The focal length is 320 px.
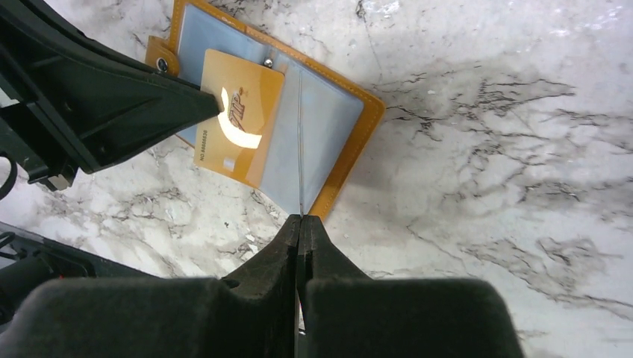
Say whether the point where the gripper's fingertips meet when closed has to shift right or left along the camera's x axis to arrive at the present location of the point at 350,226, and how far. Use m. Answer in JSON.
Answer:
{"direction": "right", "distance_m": 0.029}

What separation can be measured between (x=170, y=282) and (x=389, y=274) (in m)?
0.211

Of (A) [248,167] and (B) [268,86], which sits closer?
(B) [268,86]

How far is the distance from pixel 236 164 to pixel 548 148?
18.9 cm

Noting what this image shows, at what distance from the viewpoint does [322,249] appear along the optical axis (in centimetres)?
9.9

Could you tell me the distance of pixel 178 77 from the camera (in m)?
0.225

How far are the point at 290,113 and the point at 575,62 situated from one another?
0.485ft

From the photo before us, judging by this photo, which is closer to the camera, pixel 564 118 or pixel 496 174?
pixel 564 118

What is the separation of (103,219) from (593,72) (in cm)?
44.1

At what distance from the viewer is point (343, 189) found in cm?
21.7

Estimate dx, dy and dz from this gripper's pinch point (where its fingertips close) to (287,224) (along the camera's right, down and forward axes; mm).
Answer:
(-6, -1, -22)

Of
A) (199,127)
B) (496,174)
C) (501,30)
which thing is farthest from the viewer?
(199,127)

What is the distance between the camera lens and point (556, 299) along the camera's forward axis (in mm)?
184

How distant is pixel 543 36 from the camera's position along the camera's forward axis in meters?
0.145

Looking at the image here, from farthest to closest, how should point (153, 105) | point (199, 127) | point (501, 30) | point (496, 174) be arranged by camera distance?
point (199, 127) > point (153, 105) > point (496, 174) > point (501, 30)

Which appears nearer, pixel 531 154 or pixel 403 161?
pixel 531 154

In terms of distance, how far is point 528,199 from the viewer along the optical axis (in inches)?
6.76

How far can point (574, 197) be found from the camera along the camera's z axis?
6.38 inches

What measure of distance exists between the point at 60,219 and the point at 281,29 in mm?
403

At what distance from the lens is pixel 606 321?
0.578 ft

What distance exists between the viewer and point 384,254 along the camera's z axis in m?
0.222

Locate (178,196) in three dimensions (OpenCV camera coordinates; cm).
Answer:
(-12.8, 1.4, 29.4)

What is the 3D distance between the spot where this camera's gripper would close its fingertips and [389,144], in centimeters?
7.7

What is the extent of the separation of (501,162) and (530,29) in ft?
0.211

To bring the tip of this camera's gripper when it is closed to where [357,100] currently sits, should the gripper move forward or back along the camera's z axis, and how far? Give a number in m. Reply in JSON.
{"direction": "forward", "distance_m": 0.037}

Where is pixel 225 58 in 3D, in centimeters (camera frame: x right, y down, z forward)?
(-5.9, -7.7, 20.3)

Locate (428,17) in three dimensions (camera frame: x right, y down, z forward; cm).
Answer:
(5.5, -8.2, 16.2)
